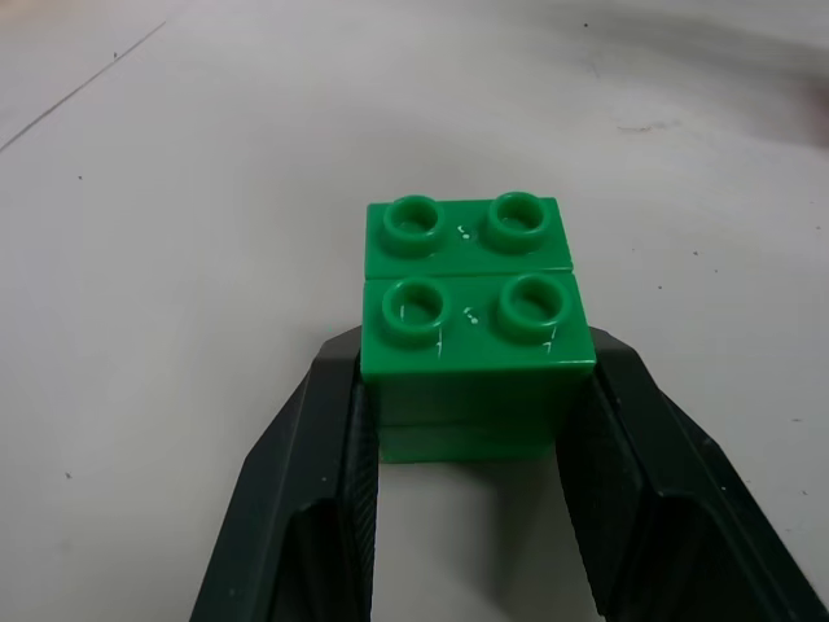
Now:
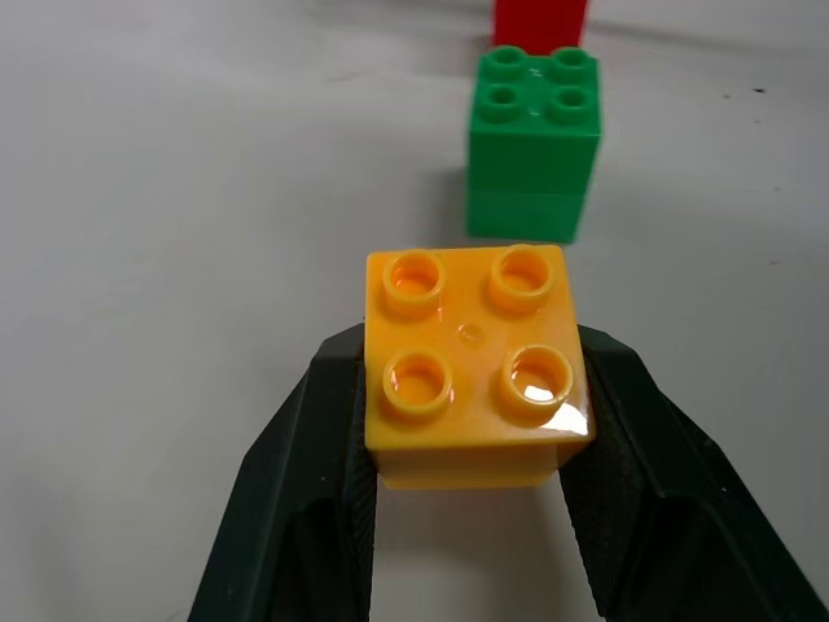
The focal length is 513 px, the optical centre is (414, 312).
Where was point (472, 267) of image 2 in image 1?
moved
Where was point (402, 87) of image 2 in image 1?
[714, 154]
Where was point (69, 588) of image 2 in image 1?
out of view
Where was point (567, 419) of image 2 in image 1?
moved
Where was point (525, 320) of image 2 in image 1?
moved
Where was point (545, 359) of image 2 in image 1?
moved
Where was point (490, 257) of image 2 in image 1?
moved
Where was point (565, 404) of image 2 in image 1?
moved
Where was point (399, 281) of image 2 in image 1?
moved
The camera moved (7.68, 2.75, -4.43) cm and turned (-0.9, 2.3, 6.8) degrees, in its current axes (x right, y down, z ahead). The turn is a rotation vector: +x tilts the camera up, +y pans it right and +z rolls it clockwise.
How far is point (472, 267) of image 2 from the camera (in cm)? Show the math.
In image 1: it moved, so can't triangulate
Depth ≈ 8.5 cm
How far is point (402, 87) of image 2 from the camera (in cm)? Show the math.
In image 1: (714, 154)
Lens distortion: small
Without the rotation = (714, 154) rotated by (0.9, -2.3, -6.8) degrees = (668, 116)
Shift in x = 668 − 402 = 266 px
Pixels from centre = 668 − 414 = 254 px
Depth = (focal length × move right − pixels from centre × move ahead) ÷ shift = (513 × 7.68 − 254 × (-4.43)) ÷ 266 = (3939.84 − (-1125.22)) ÷ 266 = 5065.06 ÷ 266 = 19.0 cm
